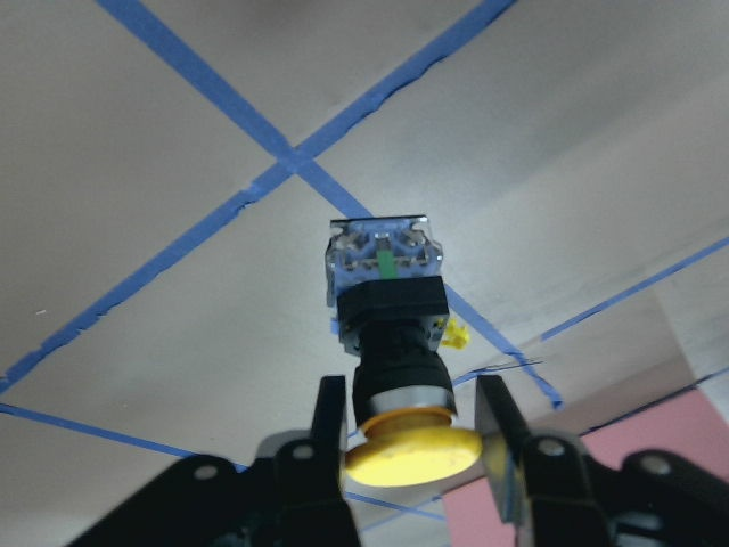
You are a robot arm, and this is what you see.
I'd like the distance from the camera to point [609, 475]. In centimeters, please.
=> 10.8 centimeters.
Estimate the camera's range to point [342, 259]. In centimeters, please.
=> 16.2 centimeters.
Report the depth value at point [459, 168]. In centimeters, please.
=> 24.9 centimeters.
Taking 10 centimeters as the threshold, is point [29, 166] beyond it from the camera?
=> Yes.
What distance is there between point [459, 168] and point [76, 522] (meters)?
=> 0.444 meters.
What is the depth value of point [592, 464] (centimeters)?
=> 11.1 centimeters.
